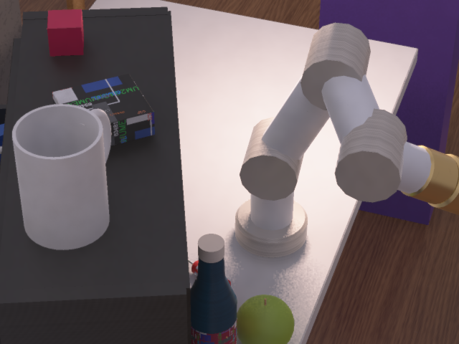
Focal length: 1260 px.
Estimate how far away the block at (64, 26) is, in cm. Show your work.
Actual size ≈ 4.9 cm
Edges: (64, 10), (66, 55)
Size in pixels = √((66 − 64)² + (55 − 10)²) = 45 px
Depth = focal length × actual size / size in pixels = 1260 × 4.9 / 45 = 137.2 cm
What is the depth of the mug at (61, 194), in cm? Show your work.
Actual size ≈ 12.9 cm
Edges: (61, 104), (61, 249)
Size in pixels = 249 − 104 = 145 px
Depth = focal length × actual size / size in pixels = 1260 × 12.9 / 145 = 112.1 cm
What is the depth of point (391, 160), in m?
1.431
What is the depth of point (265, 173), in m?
1.631
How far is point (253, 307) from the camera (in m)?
1.553
